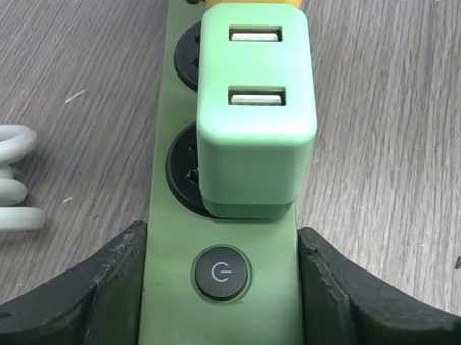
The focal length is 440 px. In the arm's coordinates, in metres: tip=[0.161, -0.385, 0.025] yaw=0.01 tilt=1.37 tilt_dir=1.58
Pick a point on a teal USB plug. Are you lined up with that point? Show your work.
Teal USB plug: pixel (256, 121)
Spot straight below the gripper: (220, 236)
Offset right in the image ≈ 0.010 m
Offset up in the image ≈ 0.001 m
Image right, in the arm's axes = (cos(yaw), sin(yaw)) = (cos(0.01), sin(0.01)) = (1.000, 0.010)
Image up, in the arm's axes = (-sin(yaw), cos(yaw)) = (-0.010, 1.000)
Move = offset right * image right + offset up * image up = 0.010 * (1.000, 0.010) + 0.001 * (-0.010, 1.000) = (0.010, 0.001) m
New position = tip + move = (0.161, -0.385) + (0.010, 0.001) = (0.171, -0.384) m
Distance to move = sqrt(0.010^2 + 0.001^2) = 0.010 m
Lined up (within 0.02 m)? 0.010 < 0.02, so yes
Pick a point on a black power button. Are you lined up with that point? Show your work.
Black power button: pixel (220, 267)
Spot straight below the gripper: (220, 236)
Offset right in the image ≈ 0.001 m
Offset up in the image ≈ -0.017 m
Image right, in the arm's axes = (cos(yaw), sin(yaw)) = (cos(0.01), sin(0.01)) = (1.000, 0.010)
Image up, in the arm's axes = (-sin(yaw), cos(yaw)) = (-0.010, 1.000)
Move = offset right * image right + offset up * image up = 0.001 * (1.000, 0.010) + (-0.017) * (-0.010, 1.000) = (0.001, -0.017) m
New position = tip + move = (0.161, -0.385) + (0.001, -0.017) = (0.162, -0.402) m
Distance to move = sqrt(0.001^2 + (-0.017)^2) = 0.017 m
Lined up (within 0.02 m)? 0.017 < 0.02, so yes
